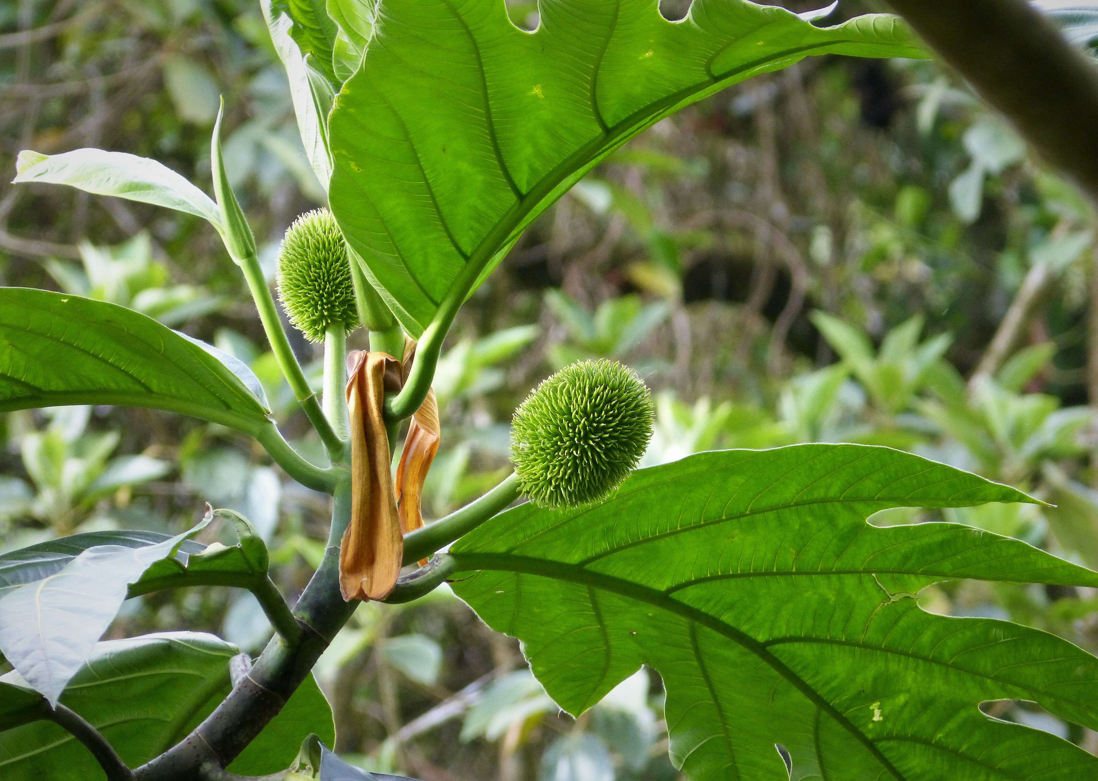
the young breadfruit fruit at [581, 433] width estimate: 2.5 in
the green stem at [288, 356] real width: 0.3 in
direct distance the pale green leaf at [120, 179]–the young breadfruit fruit at [581, 433]: 10.6 in
object length the pale green leaf at [120, 179]: 4.1 in
